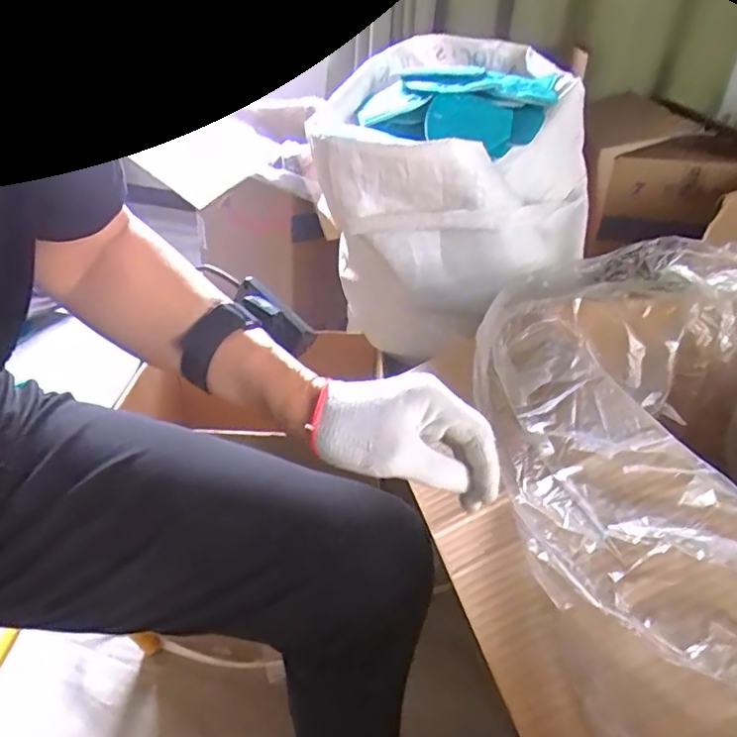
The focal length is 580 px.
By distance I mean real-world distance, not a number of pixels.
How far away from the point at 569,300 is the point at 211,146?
0.832 metres

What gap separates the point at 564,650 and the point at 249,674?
632 millimetres

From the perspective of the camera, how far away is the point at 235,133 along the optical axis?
3.771 ft

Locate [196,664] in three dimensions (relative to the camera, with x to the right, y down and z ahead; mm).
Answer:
(-251, 432, 845)

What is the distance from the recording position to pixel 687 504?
1.236 feet

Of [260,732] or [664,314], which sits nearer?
[664,314]

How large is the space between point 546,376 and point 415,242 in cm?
27.8

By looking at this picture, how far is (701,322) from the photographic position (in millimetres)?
611

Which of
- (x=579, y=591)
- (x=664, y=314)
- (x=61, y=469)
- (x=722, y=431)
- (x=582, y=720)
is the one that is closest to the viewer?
(x=582, y=720)

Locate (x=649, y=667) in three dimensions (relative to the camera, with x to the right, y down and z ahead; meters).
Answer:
(0.153, 0.163, 0.315)

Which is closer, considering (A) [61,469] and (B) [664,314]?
(A) [61,469]

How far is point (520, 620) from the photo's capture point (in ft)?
1.189

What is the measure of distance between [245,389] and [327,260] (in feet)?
2.809

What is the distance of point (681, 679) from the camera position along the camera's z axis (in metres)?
0.306

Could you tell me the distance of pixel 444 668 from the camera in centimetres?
79.8

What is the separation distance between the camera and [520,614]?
36.5 centimetres

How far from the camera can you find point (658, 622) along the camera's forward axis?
13.26 inches

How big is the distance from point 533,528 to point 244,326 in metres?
0.245

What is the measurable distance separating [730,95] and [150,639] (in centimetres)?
180.5

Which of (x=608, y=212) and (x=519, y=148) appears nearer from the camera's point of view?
(x=519, y=148)

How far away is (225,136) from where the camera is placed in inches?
45.11

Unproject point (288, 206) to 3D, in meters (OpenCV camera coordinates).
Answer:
(-0.172, -0.350, 1.250)

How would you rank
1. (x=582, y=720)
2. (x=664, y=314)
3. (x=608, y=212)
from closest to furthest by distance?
(x=582, y=720), (x=664, y=314), (x=608, y=212)
